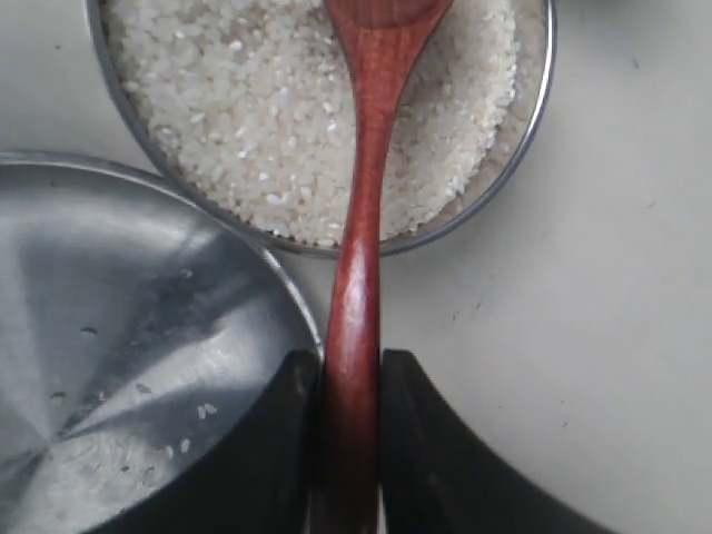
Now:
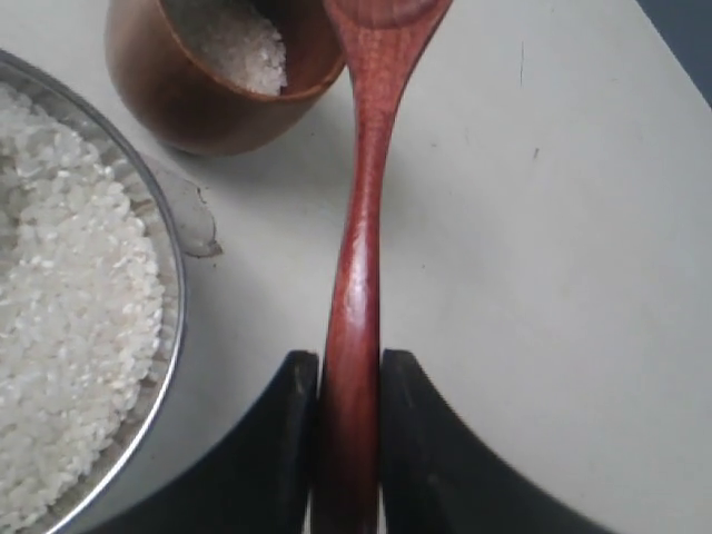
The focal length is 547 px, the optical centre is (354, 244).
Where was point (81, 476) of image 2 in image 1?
[458, 193]
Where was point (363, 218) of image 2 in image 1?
moved
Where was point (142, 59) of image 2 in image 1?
out of view
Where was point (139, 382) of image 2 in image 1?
[496, 127]
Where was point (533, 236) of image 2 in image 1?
out of view
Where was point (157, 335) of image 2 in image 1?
[513, 85]
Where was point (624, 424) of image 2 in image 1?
out of view
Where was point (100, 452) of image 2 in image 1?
[467, 178]
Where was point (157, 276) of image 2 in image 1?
[514, 34]
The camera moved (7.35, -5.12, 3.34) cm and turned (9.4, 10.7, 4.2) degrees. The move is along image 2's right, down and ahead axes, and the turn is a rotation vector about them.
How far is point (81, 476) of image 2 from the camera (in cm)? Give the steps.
Match in image 1: (458, 193)
Lens distortion: small
Without the rotation = (458, 193) rotated by (-9.4, -10.7, -4.2) degrees = (354, 280)
Disparity in x = 354 - 81 = 273 px
Pixels from centre = 354 - 354 = 0 px
Depth = (focal length * move right - pixels from centre * move ahead) / disparity = (547 * 7.35 - 0 * 3.34) / 273 = (4020.45 - 0) / 273 = 4020.45 / 273 = 14.7 cm
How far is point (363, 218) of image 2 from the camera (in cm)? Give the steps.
Match in image 1: it moved, so can't triangulate
Estimated depth ~ 11.4 cm
